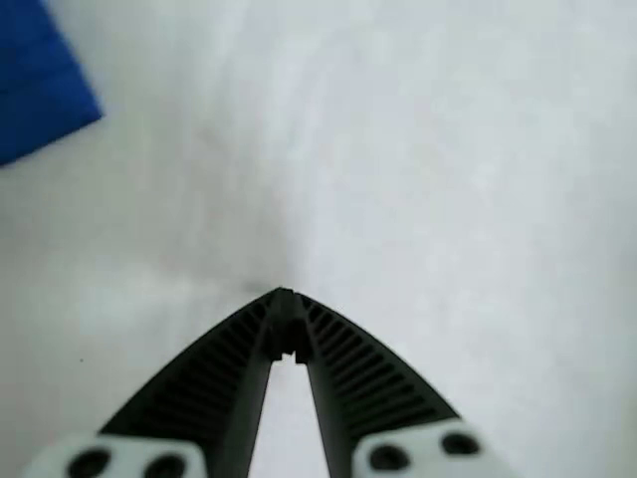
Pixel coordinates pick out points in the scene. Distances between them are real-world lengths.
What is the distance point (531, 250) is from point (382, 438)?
0.08 meters

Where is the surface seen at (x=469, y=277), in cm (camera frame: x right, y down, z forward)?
(4.4, 1.1, 13.1)

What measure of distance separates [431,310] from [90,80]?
0.11 metres

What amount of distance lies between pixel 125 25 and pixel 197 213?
0.05m

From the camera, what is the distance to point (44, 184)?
0.12 metres

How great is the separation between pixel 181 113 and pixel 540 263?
0.11 metres

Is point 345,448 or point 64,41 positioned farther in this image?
point 64,41

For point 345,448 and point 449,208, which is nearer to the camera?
point 345,448

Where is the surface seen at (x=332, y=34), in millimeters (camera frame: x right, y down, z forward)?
(4, -50, 110)

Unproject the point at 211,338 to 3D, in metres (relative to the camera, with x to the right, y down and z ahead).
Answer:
(-0.024, 0.023, 0.103)

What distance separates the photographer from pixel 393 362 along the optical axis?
97 mm

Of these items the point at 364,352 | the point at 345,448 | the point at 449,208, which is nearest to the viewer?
the point at 345,448

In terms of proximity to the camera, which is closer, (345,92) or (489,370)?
(345,92)

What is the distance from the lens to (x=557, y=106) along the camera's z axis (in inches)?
4.54

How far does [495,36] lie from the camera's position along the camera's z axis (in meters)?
0.11

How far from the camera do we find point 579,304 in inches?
5.26

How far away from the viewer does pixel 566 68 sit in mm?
112

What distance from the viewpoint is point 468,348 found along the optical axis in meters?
0.14

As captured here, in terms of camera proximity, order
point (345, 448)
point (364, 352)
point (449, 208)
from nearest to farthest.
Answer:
point (345, 448)
point (364, 352)
point (449, 208)

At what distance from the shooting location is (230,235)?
12.7 centimetres

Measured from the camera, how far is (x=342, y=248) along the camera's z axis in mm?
128

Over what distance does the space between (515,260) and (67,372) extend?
0.14 metres

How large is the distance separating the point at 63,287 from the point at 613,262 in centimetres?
16.0
